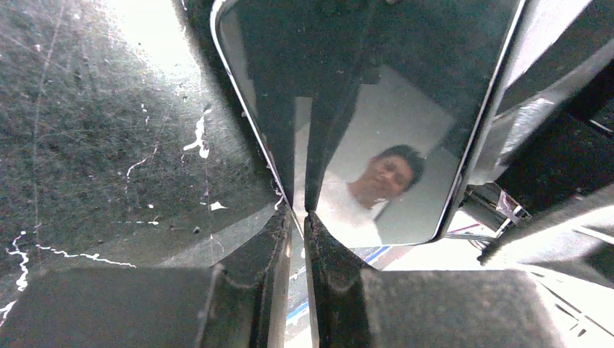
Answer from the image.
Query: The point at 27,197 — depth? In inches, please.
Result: 3.3 inches
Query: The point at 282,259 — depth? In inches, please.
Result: 4.2 inches
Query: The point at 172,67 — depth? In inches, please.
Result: 3.5 inches
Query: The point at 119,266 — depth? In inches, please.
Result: 4.6 inches
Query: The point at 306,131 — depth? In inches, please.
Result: 4.5 inches
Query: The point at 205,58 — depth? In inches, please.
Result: 3.6 inches
